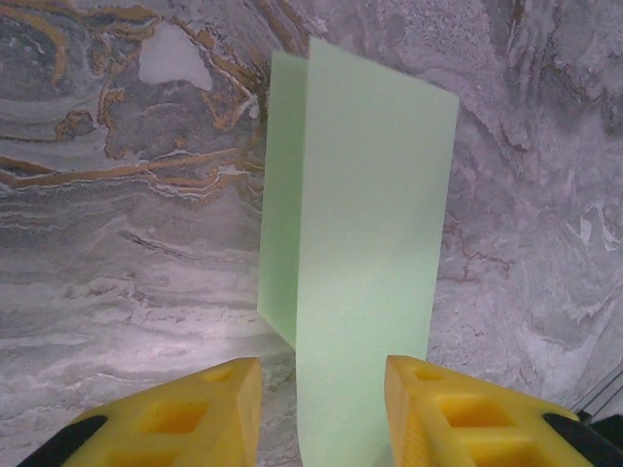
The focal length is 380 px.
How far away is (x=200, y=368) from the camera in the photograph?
0.137 metres

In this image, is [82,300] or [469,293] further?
[469,293]

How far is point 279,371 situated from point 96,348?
0.071 meters

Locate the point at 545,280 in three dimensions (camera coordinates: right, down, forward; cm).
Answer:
(18.5, 3.7, 30.5)

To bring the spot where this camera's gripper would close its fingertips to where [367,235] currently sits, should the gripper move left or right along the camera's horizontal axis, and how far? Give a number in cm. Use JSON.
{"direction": "right", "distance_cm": 1.8}

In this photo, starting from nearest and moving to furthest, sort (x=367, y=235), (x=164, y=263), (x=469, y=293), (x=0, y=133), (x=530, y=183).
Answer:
1. (x=0, y=133)
2. (x=164, y=263)
3. (x=367, y=235)
4. (x=469, y=293)
5. (x=530, y=183)

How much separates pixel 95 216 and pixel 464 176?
7.11 inches

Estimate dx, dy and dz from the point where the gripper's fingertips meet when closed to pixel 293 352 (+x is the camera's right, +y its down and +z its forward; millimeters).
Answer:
(-11, 15, 69)

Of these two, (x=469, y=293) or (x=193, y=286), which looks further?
(x=469, y=293)

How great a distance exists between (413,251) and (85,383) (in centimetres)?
12.9

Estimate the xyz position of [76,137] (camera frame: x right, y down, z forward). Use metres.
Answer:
(-0.065, -0.026, 0.102)

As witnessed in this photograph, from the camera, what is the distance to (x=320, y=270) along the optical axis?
131 millimetres

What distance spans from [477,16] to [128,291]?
0.672ft

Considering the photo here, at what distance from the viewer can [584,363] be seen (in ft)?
1.336

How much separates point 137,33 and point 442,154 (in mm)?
127

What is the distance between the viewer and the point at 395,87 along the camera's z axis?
14.0 centimetres

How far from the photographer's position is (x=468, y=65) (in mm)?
196

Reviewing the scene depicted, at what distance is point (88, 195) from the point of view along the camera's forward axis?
106mm

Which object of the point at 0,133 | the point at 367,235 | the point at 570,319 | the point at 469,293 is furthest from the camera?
the point at 570,319

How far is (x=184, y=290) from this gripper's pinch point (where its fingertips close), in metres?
0.060

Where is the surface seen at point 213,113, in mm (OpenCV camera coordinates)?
(-33, -39, 123)

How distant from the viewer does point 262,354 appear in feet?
0.499

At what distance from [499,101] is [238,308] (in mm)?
187

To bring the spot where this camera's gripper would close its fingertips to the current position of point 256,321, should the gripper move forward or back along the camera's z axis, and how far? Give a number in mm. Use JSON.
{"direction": "forward", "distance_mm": 55}

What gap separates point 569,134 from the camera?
0.924ft

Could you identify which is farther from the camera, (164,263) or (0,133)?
(164,263)

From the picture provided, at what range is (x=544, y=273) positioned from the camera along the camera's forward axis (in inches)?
11.85
